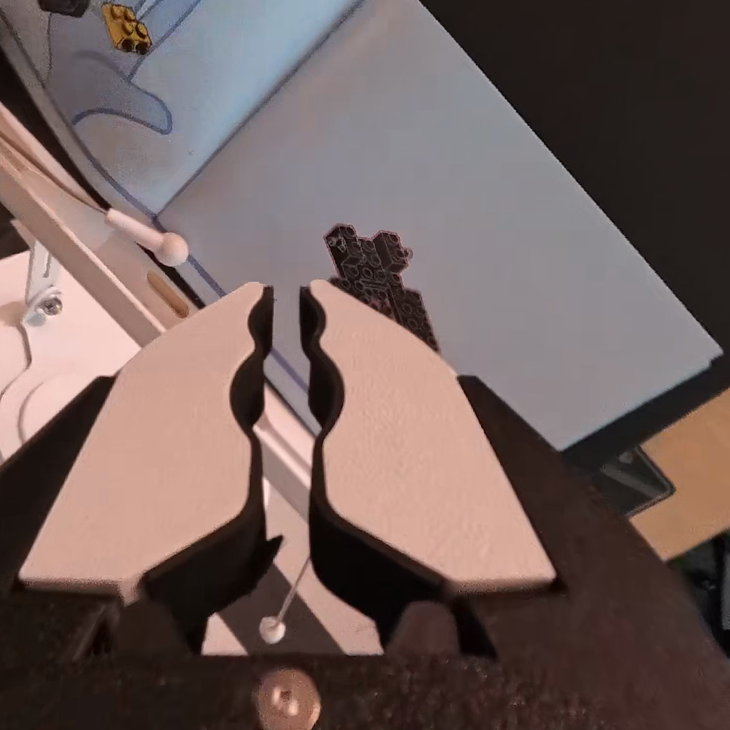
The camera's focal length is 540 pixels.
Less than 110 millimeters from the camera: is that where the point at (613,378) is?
no

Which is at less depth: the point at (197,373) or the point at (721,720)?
point at (721,720)

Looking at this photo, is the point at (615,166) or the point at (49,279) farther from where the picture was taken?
point at (49,279)

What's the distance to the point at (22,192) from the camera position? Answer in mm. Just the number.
146

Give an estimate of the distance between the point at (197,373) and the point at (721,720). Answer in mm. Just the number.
78

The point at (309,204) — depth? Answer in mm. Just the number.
152

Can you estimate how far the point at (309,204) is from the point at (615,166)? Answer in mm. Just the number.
80

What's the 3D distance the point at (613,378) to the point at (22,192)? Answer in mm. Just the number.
181

